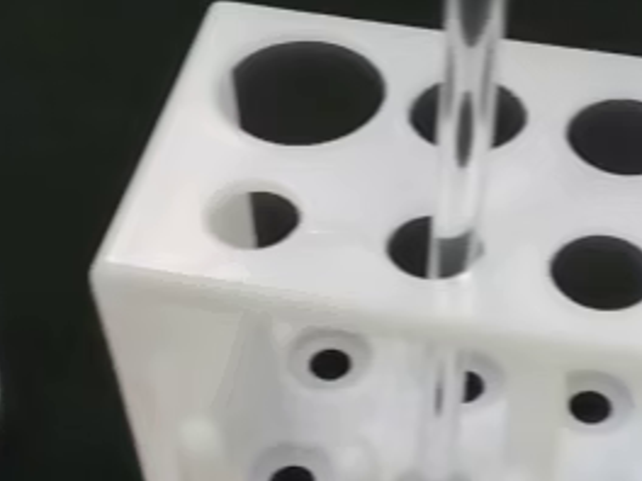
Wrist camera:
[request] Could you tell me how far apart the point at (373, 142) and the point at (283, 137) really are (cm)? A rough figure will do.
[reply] 2 cm.
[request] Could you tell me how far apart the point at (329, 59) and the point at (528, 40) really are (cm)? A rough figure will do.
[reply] 14 cm.
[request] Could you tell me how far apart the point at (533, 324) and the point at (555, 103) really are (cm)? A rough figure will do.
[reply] 5 cm.
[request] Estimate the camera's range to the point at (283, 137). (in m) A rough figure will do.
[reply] 0.27 m.
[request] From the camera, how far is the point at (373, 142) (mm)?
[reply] 261 mm.
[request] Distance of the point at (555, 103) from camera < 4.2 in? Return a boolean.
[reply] False
